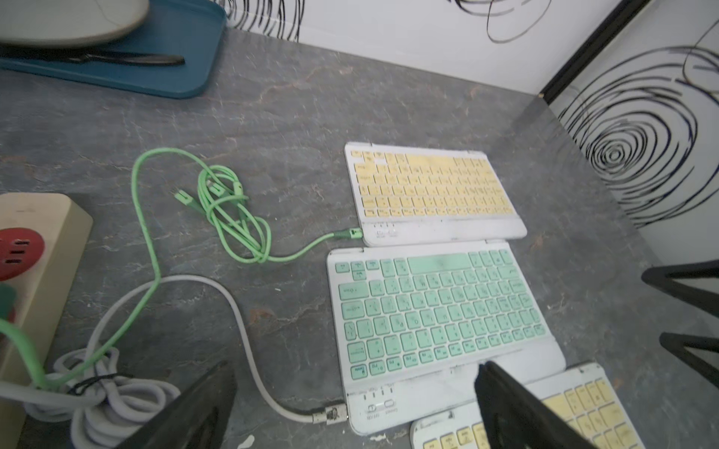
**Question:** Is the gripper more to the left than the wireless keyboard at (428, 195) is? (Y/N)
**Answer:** Y

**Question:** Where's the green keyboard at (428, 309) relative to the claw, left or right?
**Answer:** right

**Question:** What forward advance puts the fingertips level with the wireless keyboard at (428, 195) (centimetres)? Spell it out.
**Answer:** twenty-five centimetres

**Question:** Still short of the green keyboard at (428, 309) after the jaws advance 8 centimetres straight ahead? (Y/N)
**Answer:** Y

